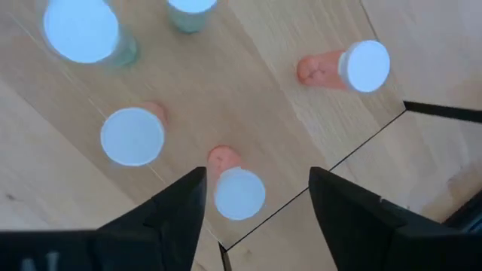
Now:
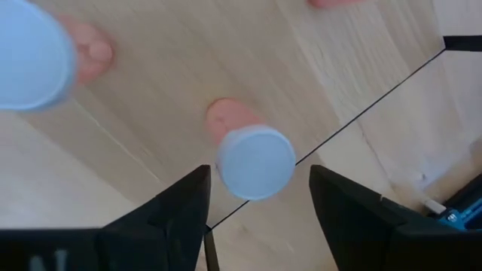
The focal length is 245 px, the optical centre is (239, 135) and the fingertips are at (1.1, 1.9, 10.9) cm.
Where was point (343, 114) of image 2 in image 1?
[330, 157]
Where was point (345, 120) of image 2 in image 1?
[333, 162]
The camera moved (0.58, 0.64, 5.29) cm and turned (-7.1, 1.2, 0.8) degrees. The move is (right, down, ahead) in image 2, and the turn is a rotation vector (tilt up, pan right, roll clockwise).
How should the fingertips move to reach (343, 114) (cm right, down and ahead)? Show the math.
Match in image 1: (330, 157)
Lens distortion: small
Without the rotation = (330, 157) rotated by (7.1, -1.2, -0.8) degrees = (324, 125)
Shift in x = 324 - 343 = -19 px
Pixels from centre = 324 - 239 = 85 px
Depth = (focal length * move right - pixels from centre * move ahead) / shift = (245 * 0.58 - 85 * 5.29) / (-19) = (142.1 - 449.65) / (-19) = -307.55 / (-19) = 16.2 cm
Right of the camera = (x - centre x) * depth / focal length = (343 - 239) * 16.2 / 245 = 6.9 cm
Down from the camera = (y - centre y) * depth / focal length = (114 - 135) * 16.2 / 245 = -1.4 cm
From the fingertips = (right, down, depth) - fingertips = (6.9, -1.4, 16.2) - (1.1, 1.9, 10.9) = (5.8, -3.3, 5.3) cm
If I closed now, would that point be between the fingertips? no
